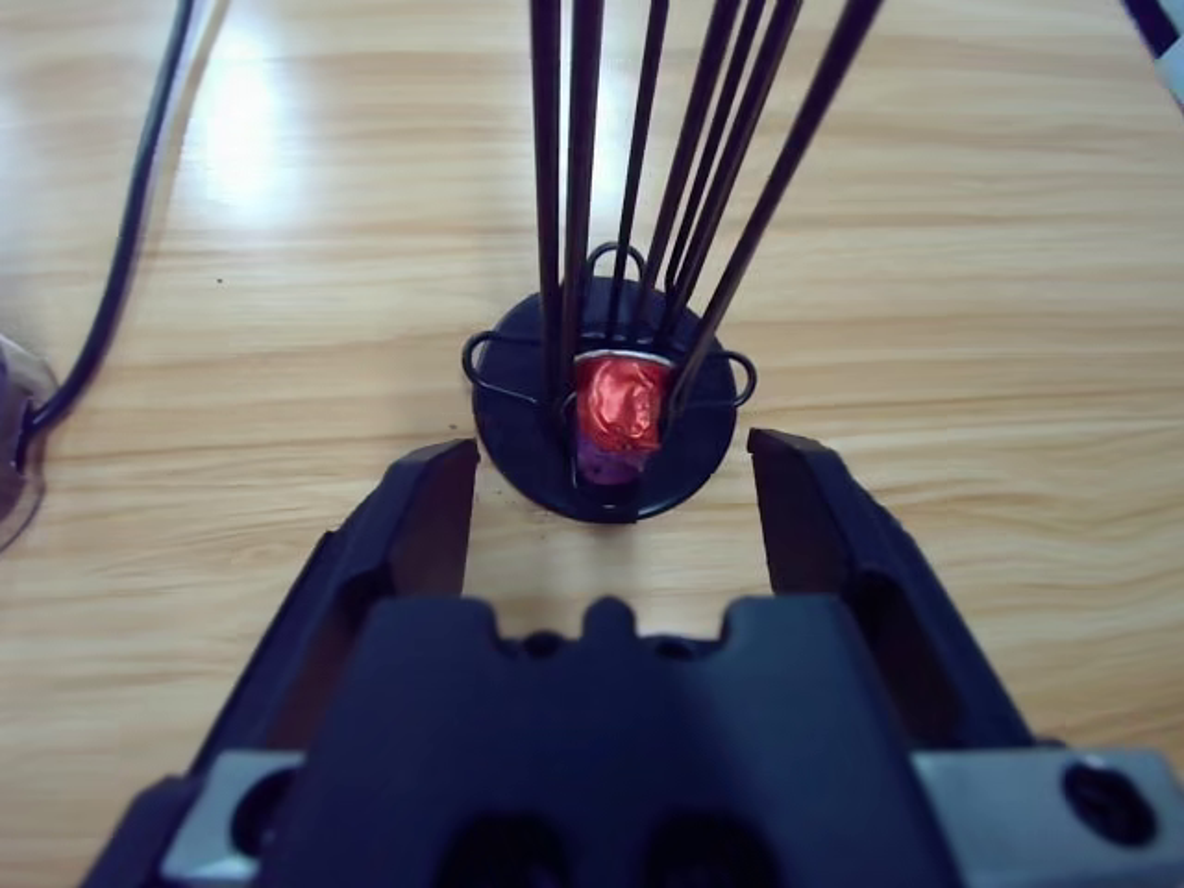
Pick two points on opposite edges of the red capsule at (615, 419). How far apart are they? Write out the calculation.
Physical size ≈ 2.5 cm
Edge pixels: (576, 419), (661, 419)
Apparent size = 661 - 576 = 85 px
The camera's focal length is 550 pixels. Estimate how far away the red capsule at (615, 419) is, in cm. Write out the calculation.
Distance = focal length · physical size / apparent size = 550 · 2.5 / 85 = 16.2 cm
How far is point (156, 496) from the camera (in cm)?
20.8
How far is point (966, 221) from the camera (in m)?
0.290
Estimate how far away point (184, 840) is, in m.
0.048
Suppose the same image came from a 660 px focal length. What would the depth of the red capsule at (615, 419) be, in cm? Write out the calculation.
Distance = focal length · physical size / apparent size = 660 · 2.5 / 85 = 19.4 cm
